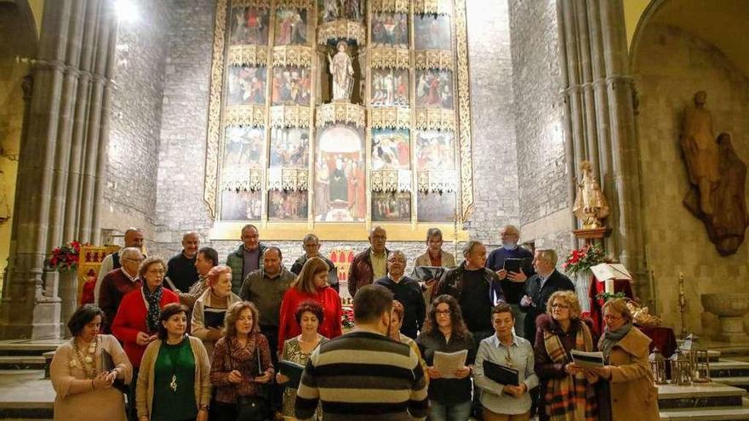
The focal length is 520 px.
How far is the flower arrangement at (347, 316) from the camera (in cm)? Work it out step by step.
Edge pixels: (345, 306), (346, 330)
Physical span ≈ 34.3 cm
Span in the image = √((346 − 345)² + (330 − 306)²) = 24 px
Depth = focal length × physical span / span in the image = 520 × 34.3 / 24 = 743.2 cm
